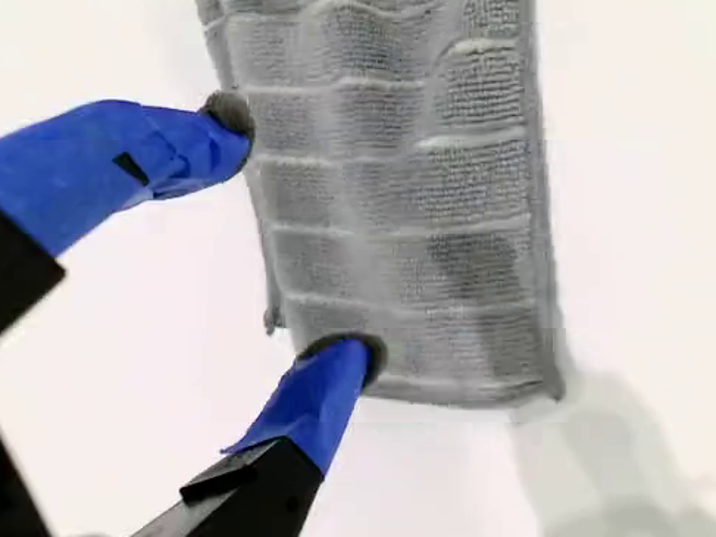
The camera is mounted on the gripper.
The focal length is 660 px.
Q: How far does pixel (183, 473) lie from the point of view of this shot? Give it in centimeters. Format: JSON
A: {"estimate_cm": 26.8}
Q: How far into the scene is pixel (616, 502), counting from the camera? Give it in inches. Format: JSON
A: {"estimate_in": 6.7}
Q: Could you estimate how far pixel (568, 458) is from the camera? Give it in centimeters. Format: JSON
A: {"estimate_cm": 17.6}
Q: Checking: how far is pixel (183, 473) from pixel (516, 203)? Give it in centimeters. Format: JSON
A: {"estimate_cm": 17.6}
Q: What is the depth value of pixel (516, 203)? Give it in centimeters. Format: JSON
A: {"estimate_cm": 17.3}
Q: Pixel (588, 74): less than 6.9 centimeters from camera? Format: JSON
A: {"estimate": false}
